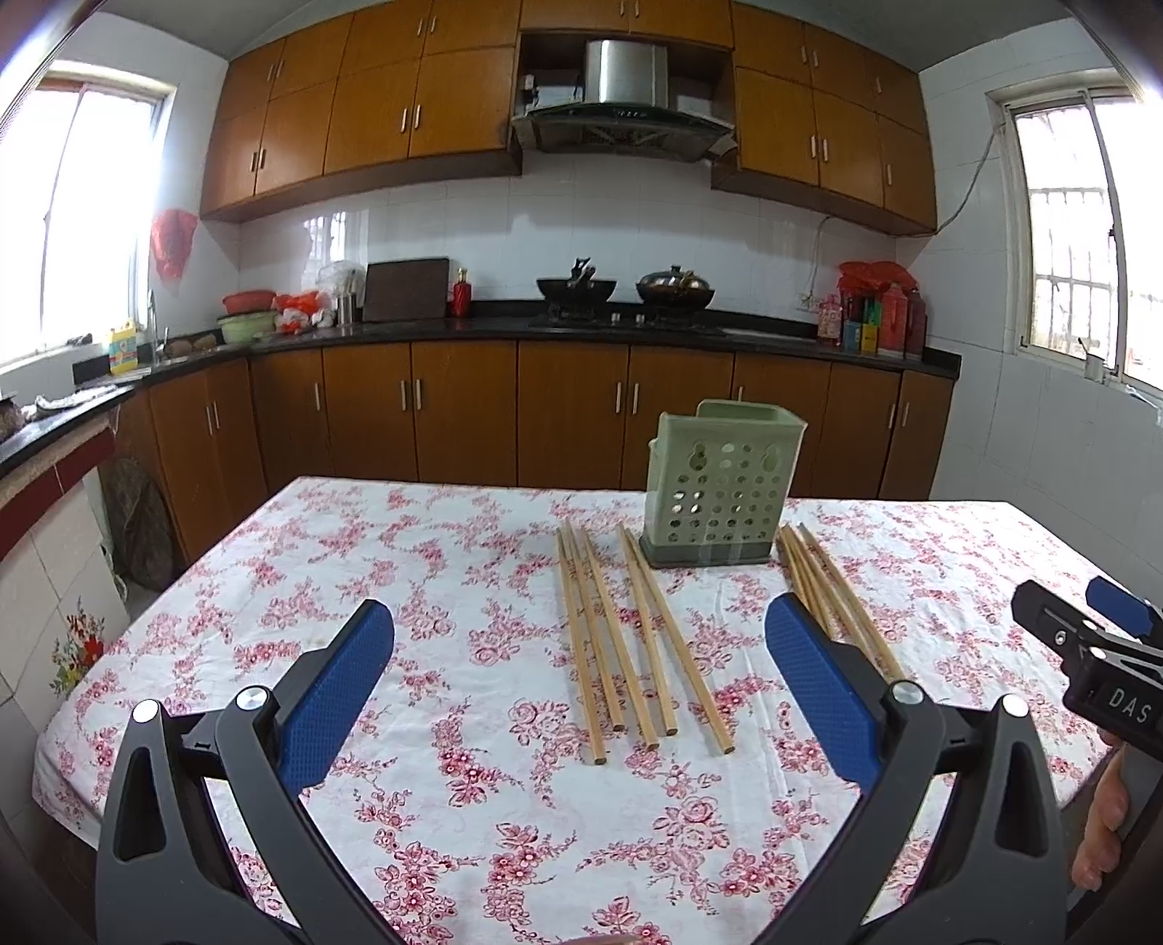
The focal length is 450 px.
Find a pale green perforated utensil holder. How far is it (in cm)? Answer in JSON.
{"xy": [720, 464], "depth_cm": 36.9}
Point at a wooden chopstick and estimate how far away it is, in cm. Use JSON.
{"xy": [567, 585], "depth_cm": 36.8}
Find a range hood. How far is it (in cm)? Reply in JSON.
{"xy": [624, 113], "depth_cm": 127.0}
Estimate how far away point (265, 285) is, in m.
1.854
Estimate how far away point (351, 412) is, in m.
1.531
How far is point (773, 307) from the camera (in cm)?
196.0
